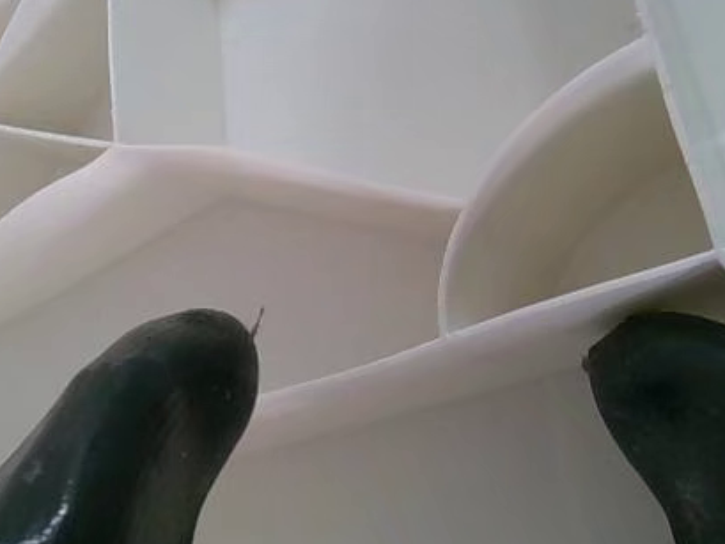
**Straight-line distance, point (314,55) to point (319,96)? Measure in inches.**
0.5 inches.

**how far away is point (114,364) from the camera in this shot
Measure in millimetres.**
75 millimetres.

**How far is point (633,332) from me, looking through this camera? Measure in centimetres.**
8.4 centimetres.

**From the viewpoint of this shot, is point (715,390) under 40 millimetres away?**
No.

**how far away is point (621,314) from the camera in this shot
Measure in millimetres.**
89 millimetres.

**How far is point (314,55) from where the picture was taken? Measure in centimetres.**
16.2 centimetres.

